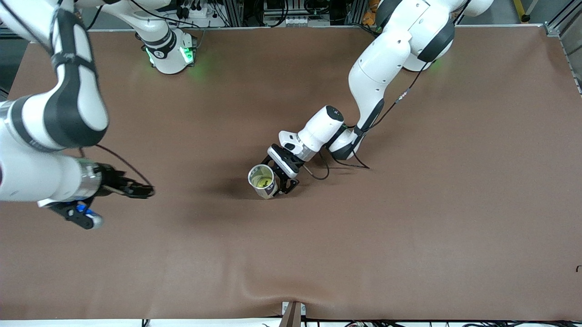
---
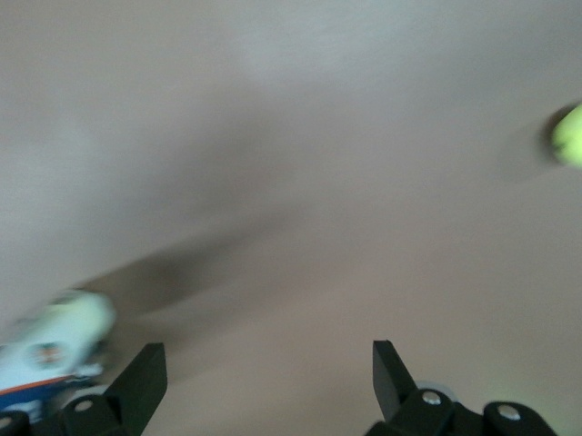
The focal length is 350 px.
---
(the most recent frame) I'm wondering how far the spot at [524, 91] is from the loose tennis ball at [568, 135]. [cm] About 6.7 cm, straight-line.
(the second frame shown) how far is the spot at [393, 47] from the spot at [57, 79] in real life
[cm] I'd say 35.7 cm.
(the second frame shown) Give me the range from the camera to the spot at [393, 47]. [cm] Its depth is about 36.7 cm.
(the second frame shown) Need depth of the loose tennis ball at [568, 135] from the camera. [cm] 36.8 cm or so.
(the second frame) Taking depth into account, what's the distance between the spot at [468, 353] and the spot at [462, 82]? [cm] Close to 39.2 cm.
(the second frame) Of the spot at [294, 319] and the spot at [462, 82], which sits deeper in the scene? The spot at [294, 319] sits farther back.
